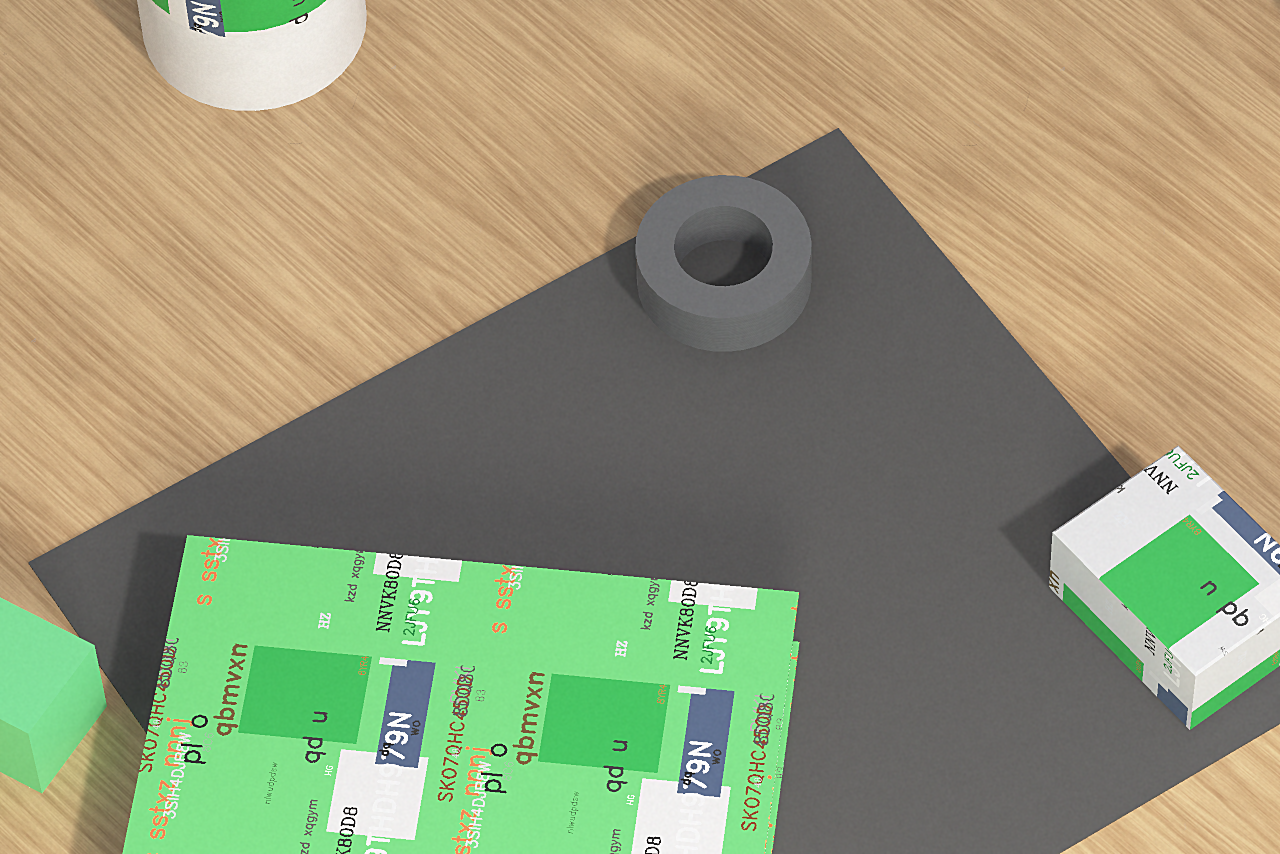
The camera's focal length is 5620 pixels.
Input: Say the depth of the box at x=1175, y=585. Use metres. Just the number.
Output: 1.72
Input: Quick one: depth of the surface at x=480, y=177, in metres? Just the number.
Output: 1.86
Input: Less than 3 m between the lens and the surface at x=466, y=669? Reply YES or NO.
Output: YES
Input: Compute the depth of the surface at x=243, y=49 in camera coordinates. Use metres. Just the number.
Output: 1.85
